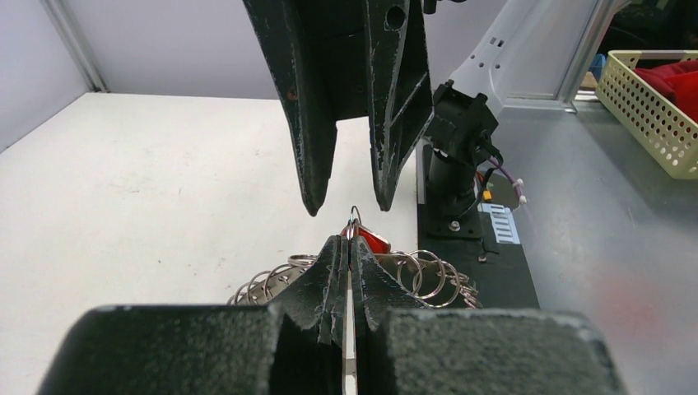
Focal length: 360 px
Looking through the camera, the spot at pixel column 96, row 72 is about 76.2 cm away.
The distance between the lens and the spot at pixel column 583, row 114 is 67.3 cm.
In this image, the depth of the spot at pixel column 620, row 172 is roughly 54.8 cm.
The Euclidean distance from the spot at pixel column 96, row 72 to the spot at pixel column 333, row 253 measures 89.6 cm.
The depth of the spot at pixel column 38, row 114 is 66.0 cm.
